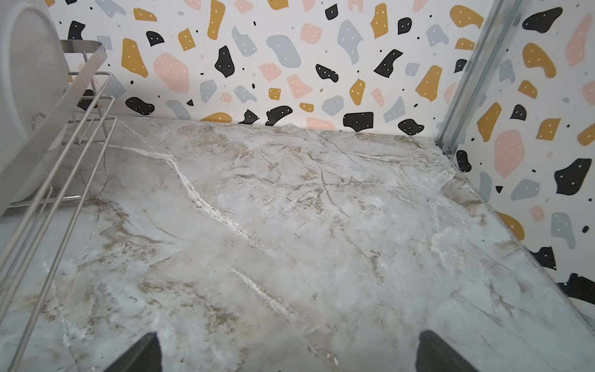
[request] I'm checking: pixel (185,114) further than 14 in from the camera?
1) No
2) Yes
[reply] 2) Yes
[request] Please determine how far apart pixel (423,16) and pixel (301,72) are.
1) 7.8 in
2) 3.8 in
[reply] 1) 7.8 in
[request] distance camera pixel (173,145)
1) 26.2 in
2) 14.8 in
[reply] 2) 14.8 in
